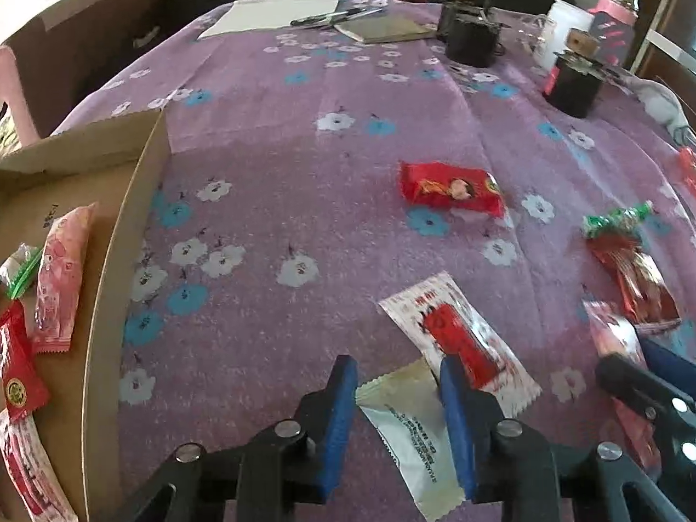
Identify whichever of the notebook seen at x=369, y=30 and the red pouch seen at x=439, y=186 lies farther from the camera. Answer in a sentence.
Between the notebook seen at x=369, y=30 and the red pouch seen at x=439, y=186, the one lying at greater depth is the notebook.
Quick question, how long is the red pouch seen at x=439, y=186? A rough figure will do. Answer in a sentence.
The actual length of the red pouch seen at x=439, y=186 is close to 6 centimeters.
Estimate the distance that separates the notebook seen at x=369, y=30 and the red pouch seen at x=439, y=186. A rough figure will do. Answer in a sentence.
Measured in 3D, the distance from the notebook seen at x=369, y=30 to the red pouch seen at x=439, y=186 is 31 centimeters.
